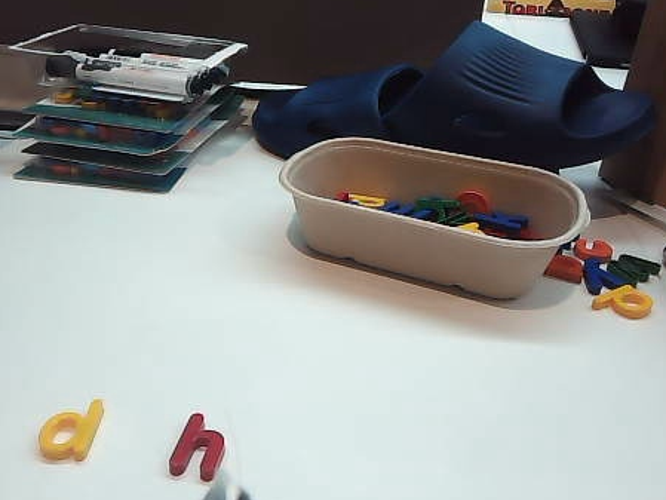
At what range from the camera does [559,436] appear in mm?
320

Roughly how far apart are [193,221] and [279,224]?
0.203ft

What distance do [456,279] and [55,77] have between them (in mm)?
384

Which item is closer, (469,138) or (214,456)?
(214,456)

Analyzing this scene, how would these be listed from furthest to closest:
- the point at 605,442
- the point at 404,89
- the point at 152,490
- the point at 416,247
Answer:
the point at 404,89 > the point at 416,247 > the point at 605,442 > the point at 152,490

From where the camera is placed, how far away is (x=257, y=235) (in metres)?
0.469

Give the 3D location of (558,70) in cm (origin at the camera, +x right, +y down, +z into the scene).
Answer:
(16.2, -13.0, 49.9)

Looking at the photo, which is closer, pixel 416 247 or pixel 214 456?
pixel 214 456

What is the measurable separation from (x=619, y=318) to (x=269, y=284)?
20.6 centimetres

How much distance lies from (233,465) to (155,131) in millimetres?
314

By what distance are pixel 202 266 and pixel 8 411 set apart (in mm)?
152

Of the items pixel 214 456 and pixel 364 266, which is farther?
pixel 364 266

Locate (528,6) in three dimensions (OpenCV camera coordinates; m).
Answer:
(0.327, -0.407, 1.154)

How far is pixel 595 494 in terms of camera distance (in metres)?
0.291

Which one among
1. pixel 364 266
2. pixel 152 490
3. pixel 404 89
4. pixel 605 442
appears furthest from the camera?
pixel 404 89

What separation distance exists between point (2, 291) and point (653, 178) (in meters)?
0.461

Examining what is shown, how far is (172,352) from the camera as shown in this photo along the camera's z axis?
1.160 feet

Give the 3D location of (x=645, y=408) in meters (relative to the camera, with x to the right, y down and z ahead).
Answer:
(0.151, 0.077, 0.340)

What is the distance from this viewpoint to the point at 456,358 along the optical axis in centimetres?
36.4

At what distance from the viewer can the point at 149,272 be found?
42.0 cm

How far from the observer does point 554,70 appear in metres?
0.498

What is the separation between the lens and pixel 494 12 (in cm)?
115.2

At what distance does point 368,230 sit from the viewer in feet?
1.349
